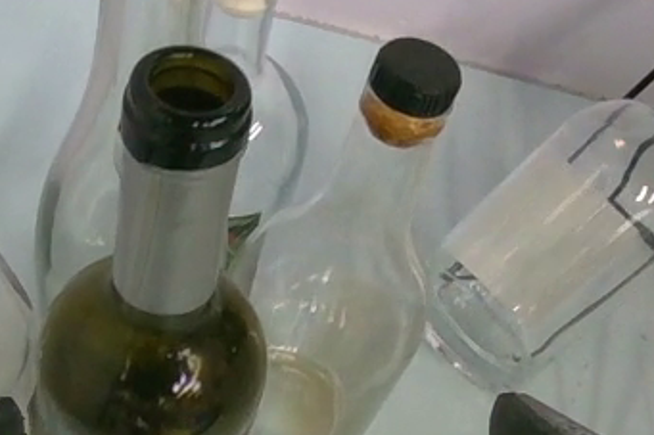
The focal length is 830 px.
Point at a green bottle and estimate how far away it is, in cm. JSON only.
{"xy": [148, 405], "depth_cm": 24.0}
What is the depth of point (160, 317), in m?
0.23
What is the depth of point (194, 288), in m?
0.22
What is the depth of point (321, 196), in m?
0.31
